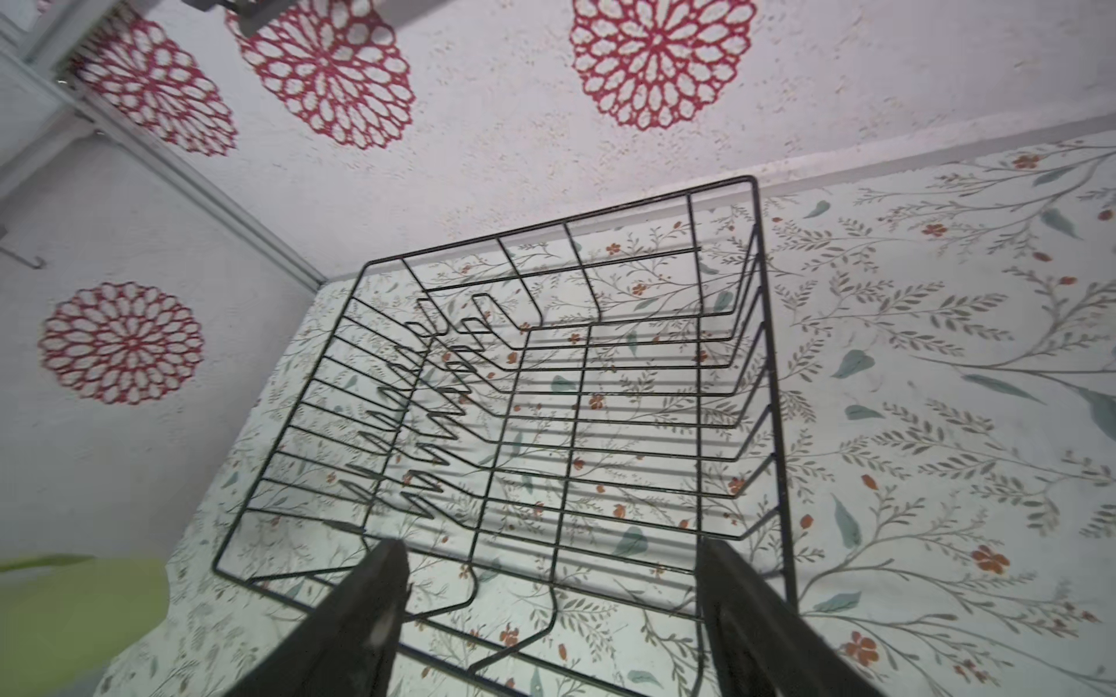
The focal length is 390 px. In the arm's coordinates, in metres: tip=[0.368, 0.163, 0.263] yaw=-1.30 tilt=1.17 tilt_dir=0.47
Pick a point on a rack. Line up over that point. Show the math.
Rack: pixel (532, 419)
Going straight down, the gripper lands at: (705, 623)
Error right in the picture ≈ -0.135 m
Error up in the picture ≈ 0.172 m
Picture right, in the arm's axes = (cos(yaw), sin(yaw)) = (cos(-1.30), sin(-1.30)) = (0.267, -0.964)
Picture up, in the arm's axes = (-sin(yaw), cos(yaw)) = (0.964, 0.267)
Move = error right × picture right + error up × picture up = -0.135 × (0.267, -0.964) + 0.172 × (0.964, 0.267) = (0.130, 0.176) m
Goal = tip + move = (0.368, 0.163) + (0.130, 0.176) = (0.498, 0.339) m
Distance to move = √(0.130² + 0.176²) = 0.219 m
Lined up already (within 0.02 m)? 0.219 ≥ 0.02, so no
